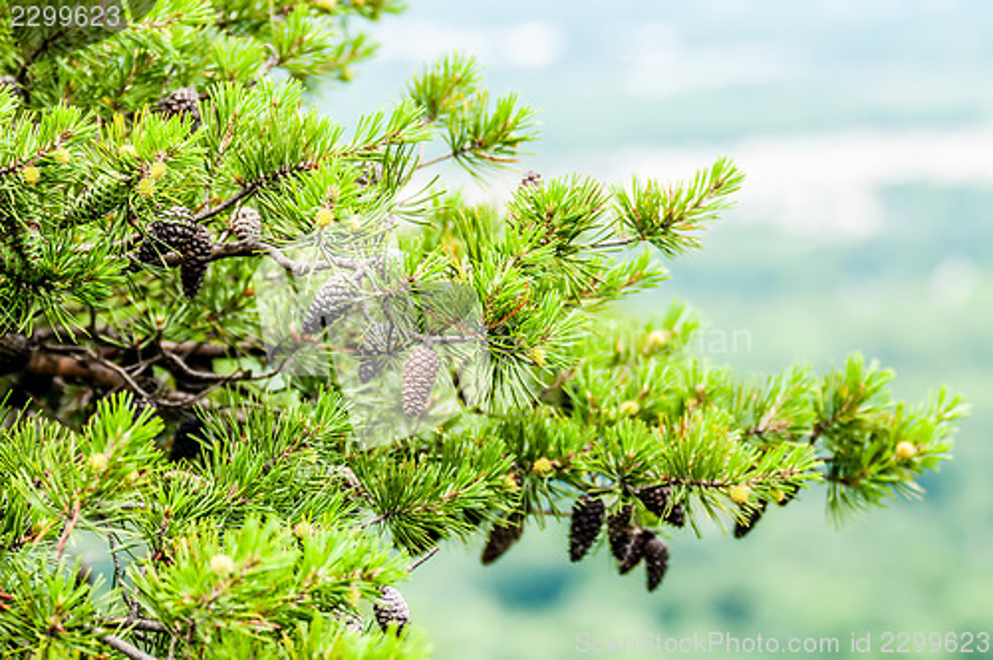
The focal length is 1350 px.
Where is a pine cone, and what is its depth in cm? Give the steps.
Location: (420, 380)
Endpoints: (412, 416), (425, 346)
Size in pixels = sqrt((425 - 412)^2 + (416 - 346)^2) = 71 px
Real size ≈ 5.3 cm
Depth = focal length * real size / size in pixels = 1350 * 5.3 / 71 = 100.8 cm
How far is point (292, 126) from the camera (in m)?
1.004
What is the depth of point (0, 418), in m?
1.058
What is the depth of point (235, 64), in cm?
120.8
